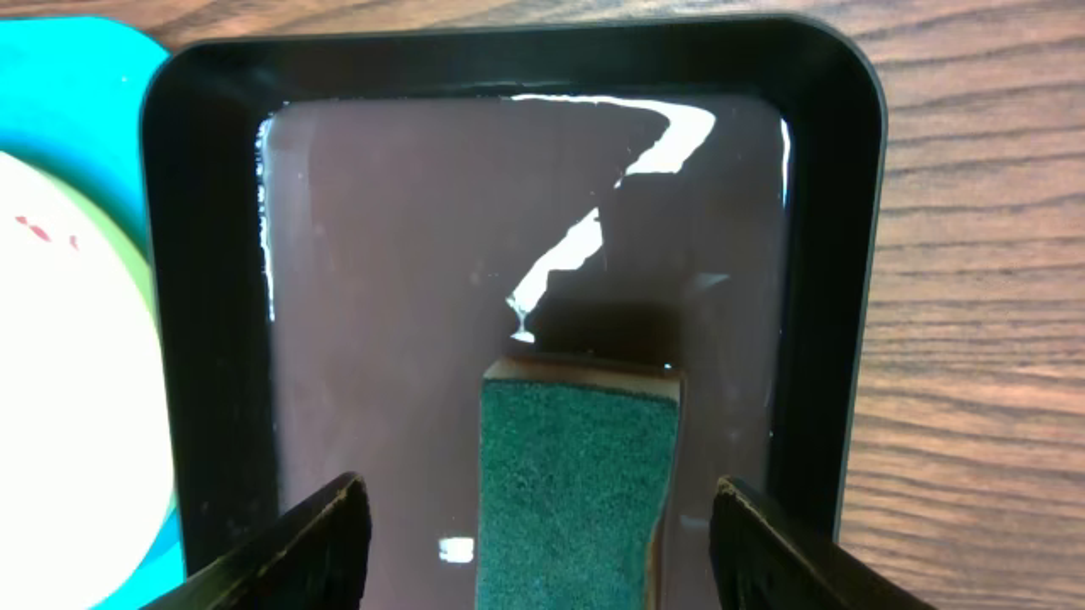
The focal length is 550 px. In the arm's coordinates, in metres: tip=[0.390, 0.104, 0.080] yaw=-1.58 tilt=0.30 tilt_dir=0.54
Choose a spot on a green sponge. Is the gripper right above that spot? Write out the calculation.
Green sponge: pixel (578, 422)
Spot straight below the gripper: (571, 395)
Error right in the picture ≈ 0.002 m
Error up in the picture ≈ -0.008 m
Picture right, in the arm's axes = (cos(yaw), sin(yaw)) = (cos(-1.58), sin(-1.58)) = (-0.009, -1.000)
Picture up, in the arm's axes = (-sin(yaw), cos(yaw)) = (1.000, -0.009)
Move = error right × picture right + error up × picture up = 0.002 × (-0.009, -1.000) + (-0.008) × (1.000, -0.009) = (-0.008, -0.002) m
Goal = tip + move = (0.390, 0.104) + (-0.008, -0.002) = (0.382, 0.102) m
Length of the move = √((-0.008)² + (-0.002)²) = 0.008 m
Lined up (within 0.02 m)? 0.008 < 0.02, so yes
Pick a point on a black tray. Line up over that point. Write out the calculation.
Black tray: pixel (777, 58)
Spot straight below the gripper: (571, 395)
Error right in the picture ≈ 0.047 m
Error up in the picture ≈ 0.086 m
Picture right, in the arm's axes = (cos(yaw), sin(yaw)) = (cos(-1.58), sin(-1.58)) = (-0.009, -1.000)
Picture up, in the arm's axes = (-sin(yaw), cos(yaw)) = (1.000, -0.009)
Move = error right × picture right + error up × picture up = 0.047 × (-0.009, -1.000) + 0.086 × (1.000, -0.009) = (0.086, -0.048) m
Goal = tip + move = (0.390, 0.104) + (0.086, -0.048) = (0.476, 0.056) m
Length of the move = √(0.086² + (-0.048)²) = 0.098 m
Lined up already (within 0.02 m)? 0.098 ≥ 0.02, so no
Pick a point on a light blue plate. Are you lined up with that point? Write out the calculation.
Light blue plate: pixel (80, 61)
Spot straight below the gripper: (571, 395)
Error right in the picture ≈ -0.175 m
Error up in the picture ≈ 0.099 m
Picture right, in the arm's axes = (cos(yaw), sin(yaw)) = (cos(-1.58), sin(-1.58)) = (-0.009, -1.000)
Picture up, in the arm's axes = (-sin(yaw), cos(yaw)) = (1.000, -0.009)
Move = error right × picture right + error up × picture up = -0.175 × (-0.009, -1.000) + 0.099 × (1.000, -0.009) = (0.101, 0.174) m
Goal = tip + move = (0.390, 0.104) + (0.101, 0.174) = (0.491, 0.278) m
Length of the move = √(0.101² + 0.174²) = 0.201 m
Lined up (within 0.02 m)? 0.201 ≥ 0.02, so no
